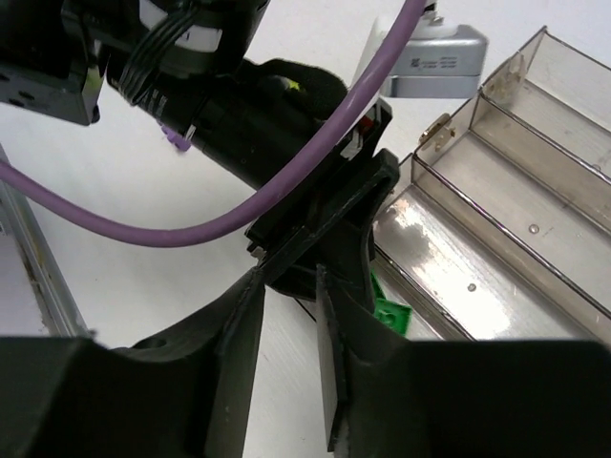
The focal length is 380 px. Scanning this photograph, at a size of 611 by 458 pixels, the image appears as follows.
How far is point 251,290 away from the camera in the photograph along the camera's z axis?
11.5cm

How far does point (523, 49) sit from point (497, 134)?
72mm

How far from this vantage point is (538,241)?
33.3 cm

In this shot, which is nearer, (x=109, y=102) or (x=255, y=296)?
(x=255, y=296)

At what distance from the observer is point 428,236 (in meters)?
0.360

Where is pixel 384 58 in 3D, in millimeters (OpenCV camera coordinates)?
(29, -65, 138)

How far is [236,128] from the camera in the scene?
0.186 meters

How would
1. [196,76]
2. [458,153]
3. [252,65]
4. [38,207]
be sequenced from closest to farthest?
[196,76] < [252,65] < [458,153] < [38,207]

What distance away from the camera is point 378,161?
6.60 inches

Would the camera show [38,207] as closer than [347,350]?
No

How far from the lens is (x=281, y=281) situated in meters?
0.216

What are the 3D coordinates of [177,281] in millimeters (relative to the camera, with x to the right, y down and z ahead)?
(-143, 53, 416)

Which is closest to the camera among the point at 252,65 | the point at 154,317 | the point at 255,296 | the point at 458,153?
the point at 255,296

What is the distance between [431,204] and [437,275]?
7.0 centimetres

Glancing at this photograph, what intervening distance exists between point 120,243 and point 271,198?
36.4 cm

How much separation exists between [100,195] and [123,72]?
356 millimetres

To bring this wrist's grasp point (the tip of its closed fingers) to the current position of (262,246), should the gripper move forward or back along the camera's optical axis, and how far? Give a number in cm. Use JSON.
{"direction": "forward", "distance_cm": 6.1}

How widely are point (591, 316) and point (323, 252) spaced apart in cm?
23.0

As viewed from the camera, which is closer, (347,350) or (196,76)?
(347,350)

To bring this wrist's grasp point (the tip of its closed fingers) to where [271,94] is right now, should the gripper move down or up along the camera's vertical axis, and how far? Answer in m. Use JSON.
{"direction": "up", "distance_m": 0.086}

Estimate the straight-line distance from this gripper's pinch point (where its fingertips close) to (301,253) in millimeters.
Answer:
47

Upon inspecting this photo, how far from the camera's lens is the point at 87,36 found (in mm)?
157

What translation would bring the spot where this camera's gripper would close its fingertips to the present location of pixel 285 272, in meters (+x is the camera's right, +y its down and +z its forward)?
(-0.005, 0.005, 0.064)

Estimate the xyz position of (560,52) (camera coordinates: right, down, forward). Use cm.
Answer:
(22.1, -15.8, 32.0)

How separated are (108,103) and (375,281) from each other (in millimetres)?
443

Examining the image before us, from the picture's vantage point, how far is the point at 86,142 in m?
0.508

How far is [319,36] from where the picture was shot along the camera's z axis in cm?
45.4
